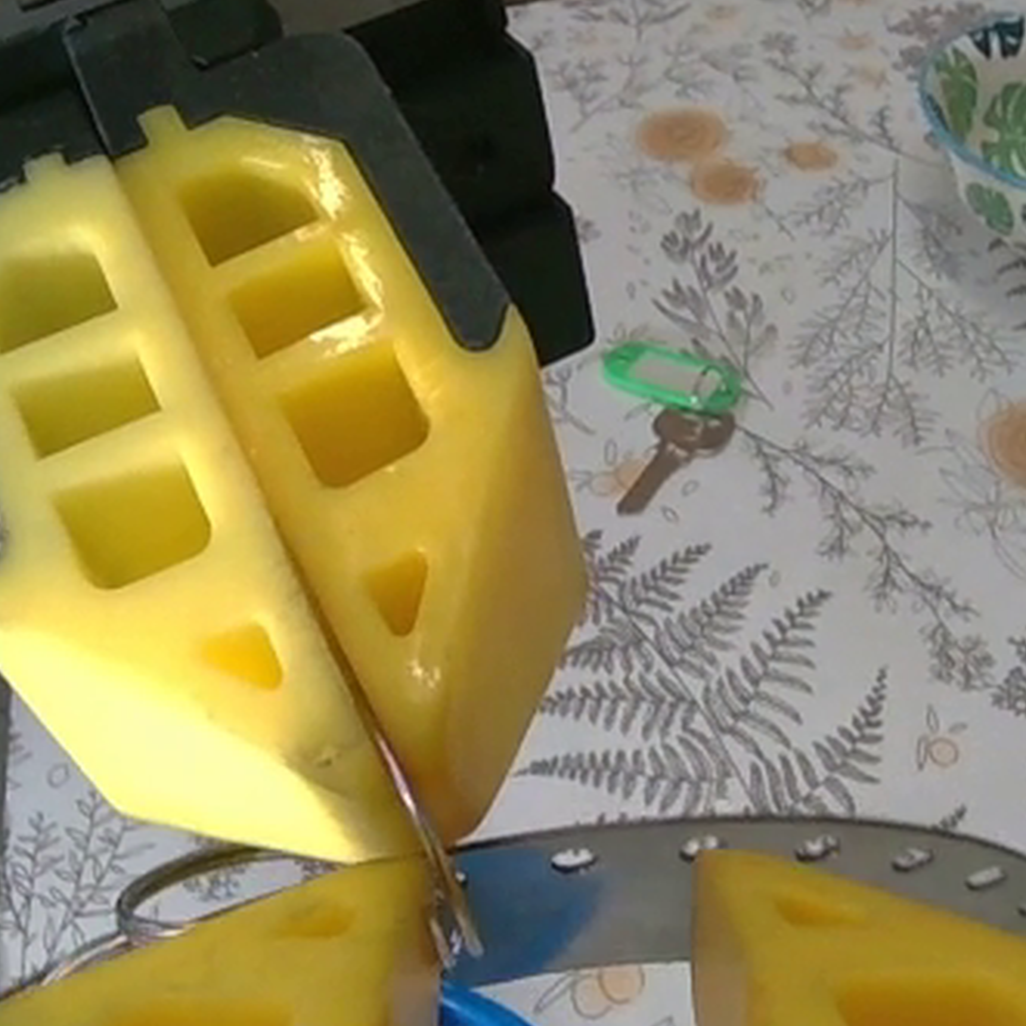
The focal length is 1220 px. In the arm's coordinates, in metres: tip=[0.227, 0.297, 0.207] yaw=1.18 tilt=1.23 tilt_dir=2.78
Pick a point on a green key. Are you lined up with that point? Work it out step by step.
Green key: pixel (655, 376)
Where the gripper would land if lowered vertically: (571, 944)
Offset right in the image ≈ 0.022 m
Offset up in the image ≈ 0.267 m
Image right, in the arm's axes = (cos(yaw), sin(yaw)) = (cos(1.18), sin(1.18)) = (0.381, 0.925)
Image up, in the arm's axes = (-sin(yaw), cos(yaw)) = (-0.925, 0.381)
Move = offset right × image right + offset up × image up = 0.022 × (0.381, 0.925) + 0.267 × (-0.925, 0.381) = (-0.239, 0.122) m
Target = tip + move = (0.227, 0.297) + (-0.239, 0.122) = (-0.012, 0.419) m
Length of the move = √((-0.239)² + 0.122²) = 0.268 m
Lined up (within 0.02 m)? 0.268 ≥ 0.02, so no
